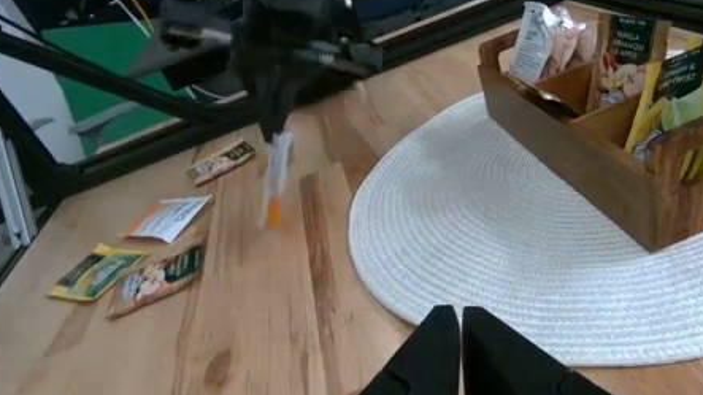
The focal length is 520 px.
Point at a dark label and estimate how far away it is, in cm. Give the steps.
Pixel: (632, 30)
Opposite edges: (627, 62), (633, 18)
Apparent span = √((633 - 627)² + (62 - 18)²) = 44 px
True span ≈ 2.8 cm
Distance = focal length · true span / apparent span = 520 · 2.8 / 44 = 33.1 cm
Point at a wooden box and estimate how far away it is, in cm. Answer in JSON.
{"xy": [664, 207], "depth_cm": 26.5}
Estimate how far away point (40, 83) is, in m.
2.289
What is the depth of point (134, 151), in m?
0.673
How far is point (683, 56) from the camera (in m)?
0.287
